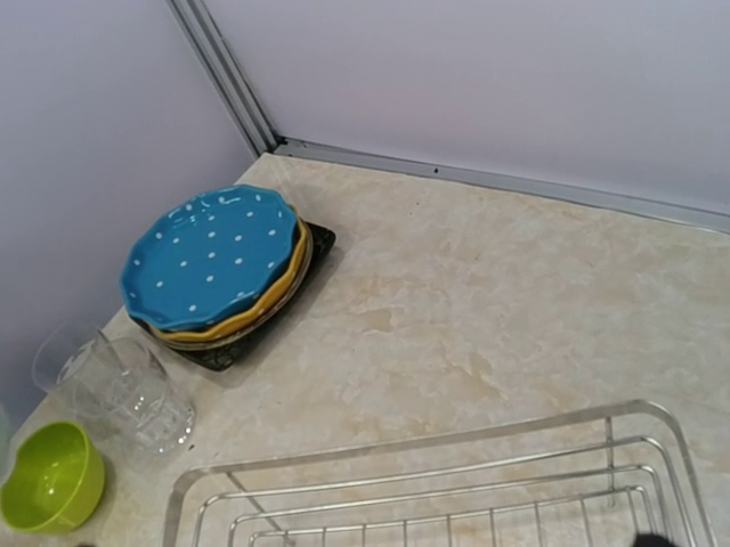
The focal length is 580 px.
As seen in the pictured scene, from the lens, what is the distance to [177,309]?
0.560 meters

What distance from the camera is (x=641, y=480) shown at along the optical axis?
36.4cm

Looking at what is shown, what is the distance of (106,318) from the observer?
2.404ft

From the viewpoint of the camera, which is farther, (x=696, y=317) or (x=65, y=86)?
(x=65, y=86)

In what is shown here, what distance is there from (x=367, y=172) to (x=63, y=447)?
0.458 meters

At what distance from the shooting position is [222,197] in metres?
0.652

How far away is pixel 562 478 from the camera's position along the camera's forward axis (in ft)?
1.248

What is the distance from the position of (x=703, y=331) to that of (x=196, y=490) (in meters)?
0.441

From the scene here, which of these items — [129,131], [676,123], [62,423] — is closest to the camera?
[676,123]

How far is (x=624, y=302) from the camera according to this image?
460 mm

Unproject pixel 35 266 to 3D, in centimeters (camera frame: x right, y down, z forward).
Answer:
(-38.6, -0.9, 64.2)

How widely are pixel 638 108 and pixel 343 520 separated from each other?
42.5cm

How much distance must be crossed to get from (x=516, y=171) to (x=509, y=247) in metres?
0.125

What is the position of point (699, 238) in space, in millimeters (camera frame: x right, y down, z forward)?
(303, -31, 473)

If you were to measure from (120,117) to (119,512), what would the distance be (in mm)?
463

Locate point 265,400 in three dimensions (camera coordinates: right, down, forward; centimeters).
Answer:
(-8.6, 11.6, 52.3)

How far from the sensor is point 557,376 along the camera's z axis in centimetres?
43.9

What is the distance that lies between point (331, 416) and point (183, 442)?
0.150 metres

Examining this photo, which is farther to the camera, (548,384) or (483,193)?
(483,193)

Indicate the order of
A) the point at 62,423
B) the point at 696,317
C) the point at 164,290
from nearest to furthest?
1. the point at 696,317
2. the point at 62,423
3. the point at 164,290

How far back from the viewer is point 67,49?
606 millimetres

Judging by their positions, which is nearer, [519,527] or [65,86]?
[519,527]

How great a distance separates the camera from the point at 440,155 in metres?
0.680
